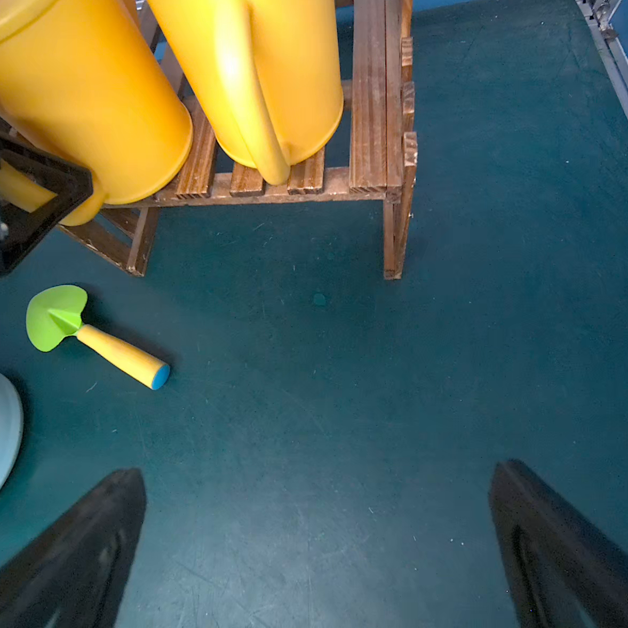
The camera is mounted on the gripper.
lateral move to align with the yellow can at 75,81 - left: 11.5 centimetres
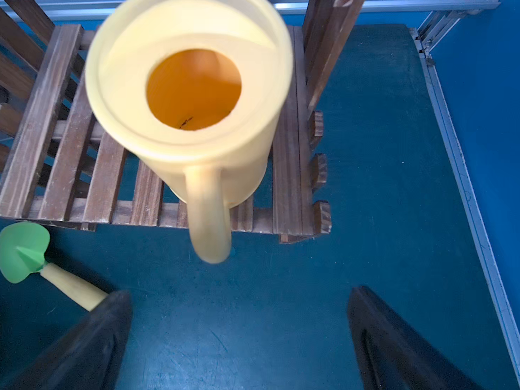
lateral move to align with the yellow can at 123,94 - left: 4.5 centimetres
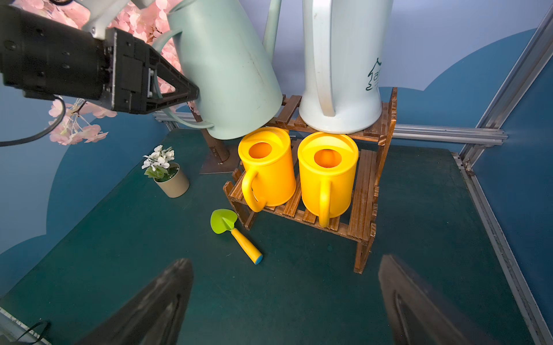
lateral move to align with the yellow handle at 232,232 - left: 11.8 centimetres
